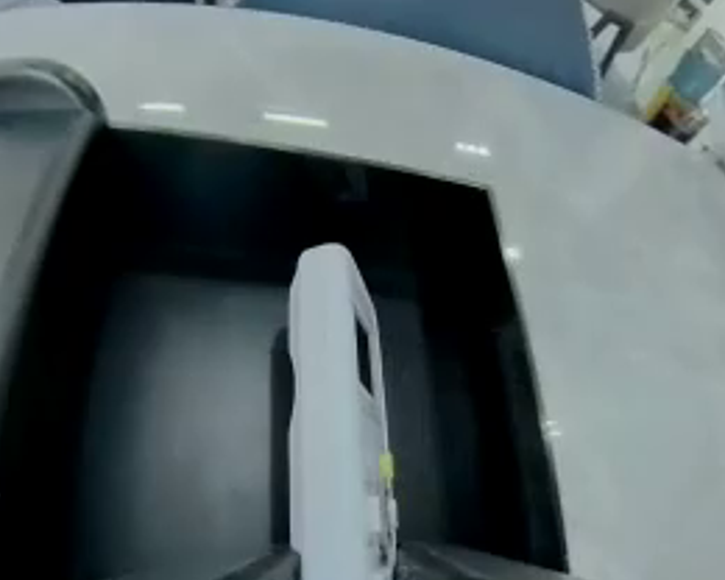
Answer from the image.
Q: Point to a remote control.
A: (336, 486)
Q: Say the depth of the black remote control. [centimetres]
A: The camera can't see the black remote control from here.
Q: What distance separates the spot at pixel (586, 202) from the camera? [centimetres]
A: The camera is 25.0 centimeters from the spot at pixel (586, 202).
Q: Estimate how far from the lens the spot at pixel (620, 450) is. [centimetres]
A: Approximately 16.5 centimeters.
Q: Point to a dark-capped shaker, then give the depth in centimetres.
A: I don't see any dark-capped shaker in this image.
